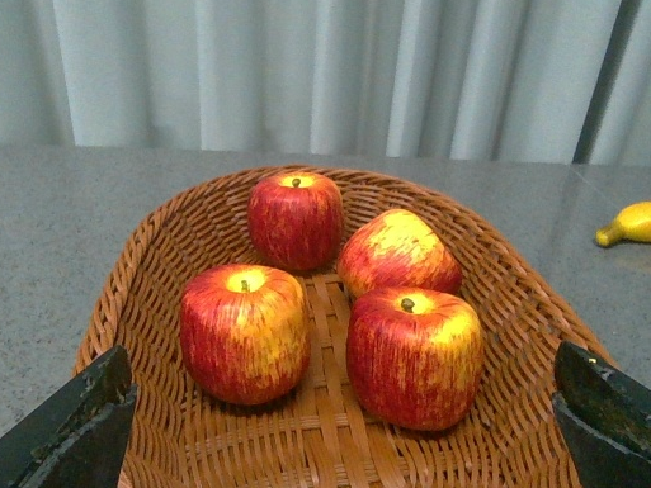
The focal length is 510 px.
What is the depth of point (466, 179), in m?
0.598
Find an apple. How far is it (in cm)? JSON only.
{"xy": [416, 350], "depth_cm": 22.7}
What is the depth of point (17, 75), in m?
0.646
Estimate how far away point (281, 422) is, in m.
0.258
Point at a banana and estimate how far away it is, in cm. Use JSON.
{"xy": [647, 221], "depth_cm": 45.5}
